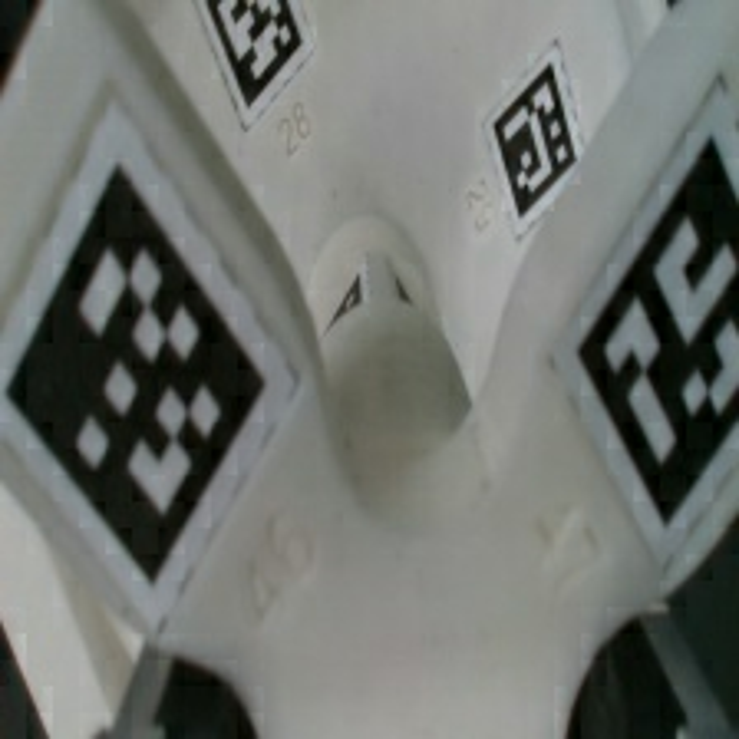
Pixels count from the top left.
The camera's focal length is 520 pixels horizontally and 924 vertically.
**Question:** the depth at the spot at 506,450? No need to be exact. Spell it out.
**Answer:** Six centimetres.

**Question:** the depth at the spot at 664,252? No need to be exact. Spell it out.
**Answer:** Six centimetres.

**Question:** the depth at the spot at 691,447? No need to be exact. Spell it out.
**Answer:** Six centimetres.

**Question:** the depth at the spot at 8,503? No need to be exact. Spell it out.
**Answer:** Fifteen centimetres.

